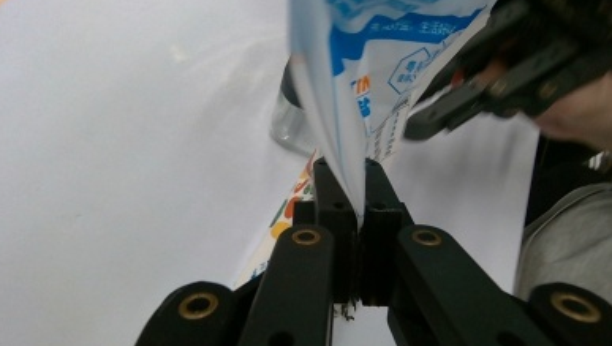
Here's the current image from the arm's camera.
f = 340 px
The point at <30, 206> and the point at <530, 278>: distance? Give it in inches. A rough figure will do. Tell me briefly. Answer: Measured point to point, the point at <30, 206> and the point at <530, 278> are 16 in apart.
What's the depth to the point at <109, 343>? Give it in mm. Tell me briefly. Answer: Seen from the camera, the point at <109, 343> lies at a depth of 217 mm.
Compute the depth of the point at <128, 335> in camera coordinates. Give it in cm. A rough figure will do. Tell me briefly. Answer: The range from the camera to the point at <128, 335> is 22 cm.
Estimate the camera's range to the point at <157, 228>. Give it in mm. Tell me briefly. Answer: The point at <157, 228> is at a depth of 250 mm.
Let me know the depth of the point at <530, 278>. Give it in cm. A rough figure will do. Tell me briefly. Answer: From the viewpoint of this photo, the point at <530, 278> is 30 cm away.
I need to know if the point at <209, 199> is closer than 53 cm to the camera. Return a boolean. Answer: true
